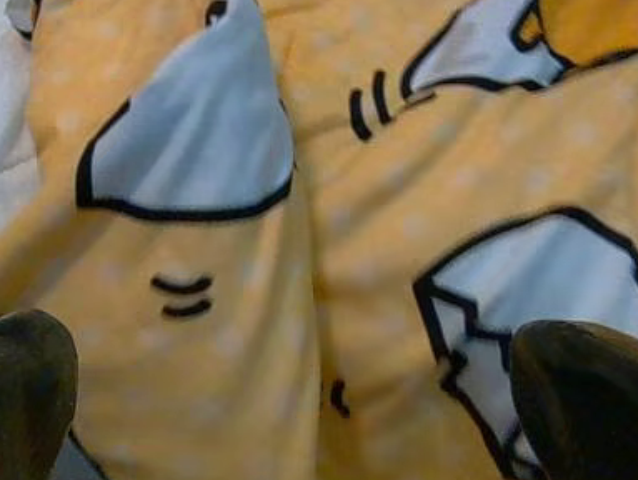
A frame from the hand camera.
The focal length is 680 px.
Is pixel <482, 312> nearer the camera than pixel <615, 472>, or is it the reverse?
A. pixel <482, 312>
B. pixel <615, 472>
B
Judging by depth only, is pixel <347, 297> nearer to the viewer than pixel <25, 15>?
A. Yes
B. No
A
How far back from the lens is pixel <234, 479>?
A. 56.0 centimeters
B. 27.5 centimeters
B
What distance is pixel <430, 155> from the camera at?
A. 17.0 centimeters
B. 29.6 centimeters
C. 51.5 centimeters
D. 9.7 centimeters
B
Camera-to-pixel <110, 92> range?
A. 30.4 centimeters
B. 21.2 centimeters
A
